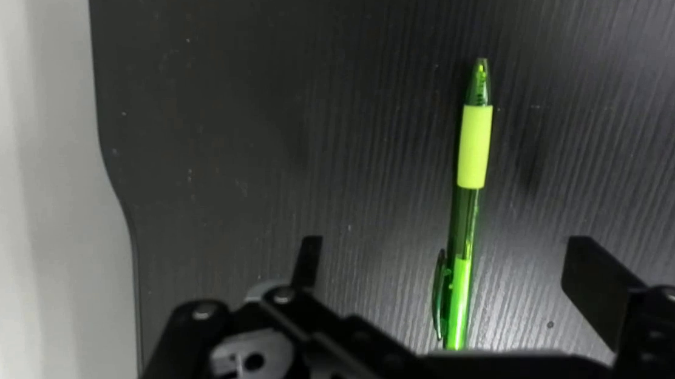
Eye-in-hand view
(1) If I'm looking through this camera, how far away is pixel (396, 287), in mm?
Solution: 212 mm
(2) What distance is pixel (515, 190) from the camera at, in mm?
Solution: 189 mm
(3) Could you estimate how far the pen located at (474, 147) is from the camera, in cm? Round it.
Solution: 18 cm
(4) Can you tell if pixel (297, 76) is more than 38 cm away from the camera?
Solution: No
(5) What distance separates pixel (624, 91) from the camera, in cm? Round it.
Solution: 17 cm
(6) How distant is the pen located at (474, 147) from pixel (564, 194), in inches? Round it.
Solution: 2 in
